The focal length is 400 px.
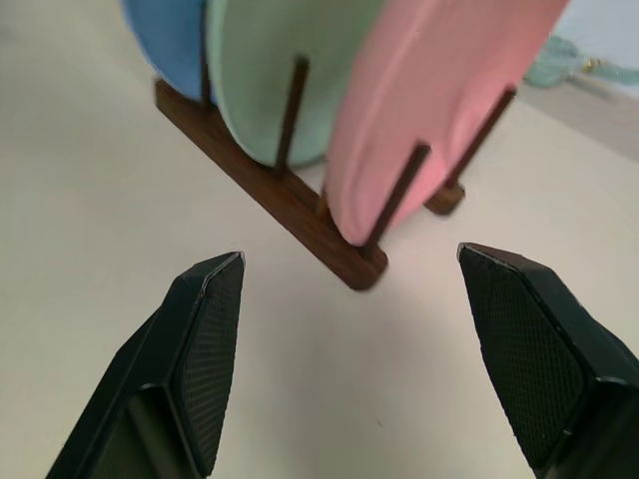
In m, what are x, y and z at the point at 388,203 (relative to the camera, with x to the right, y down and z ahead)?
(0.037, -0.017, 0.194)

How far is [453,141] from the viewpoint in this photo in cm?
23.1

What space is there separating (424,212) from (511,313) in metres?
0.210

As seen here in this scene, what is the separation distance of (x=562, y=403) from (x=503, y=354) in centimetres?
1.8

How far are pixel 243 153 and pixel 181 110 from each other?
0.190ft

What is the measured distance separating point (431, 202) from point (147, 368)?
0.802 ft

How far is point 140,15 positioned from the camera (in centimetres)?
22.0

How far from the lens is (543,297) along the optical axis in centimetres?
6.9

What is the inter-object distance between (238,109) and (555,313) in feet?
0.595

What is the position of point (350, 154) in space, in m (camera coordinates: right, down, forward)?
(0.014, -0.031, 0.147)

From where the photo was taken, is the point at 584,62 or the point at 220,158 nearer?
the point at 220,158

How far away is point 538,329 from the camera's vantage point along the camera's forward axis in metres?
0.068

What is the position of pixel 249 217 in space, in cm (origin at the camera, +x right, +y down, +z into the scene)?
(-4.0, -1.3, 24.4)

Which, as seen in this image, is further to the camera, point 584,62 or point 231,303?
point 584,62

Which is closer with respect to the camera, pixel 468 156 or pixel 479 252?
pixel 479 252

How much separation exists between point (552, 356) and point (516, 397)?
0.015 m

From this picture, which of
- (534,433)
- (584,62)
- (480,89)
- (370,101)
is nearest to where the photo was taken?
(534,433)

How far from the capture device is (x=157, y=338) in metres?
0.064

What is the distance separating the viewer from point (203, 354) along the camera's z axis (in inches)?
2.71

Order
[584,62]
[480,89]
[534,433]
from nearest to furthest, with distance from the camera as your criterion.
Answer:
[534,433] < [480,89] < [584,62]

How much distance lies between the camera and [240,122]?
0.214 m

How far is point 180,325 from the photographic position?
2.59 inches

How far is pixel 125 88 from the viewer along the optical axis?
0.965 ft
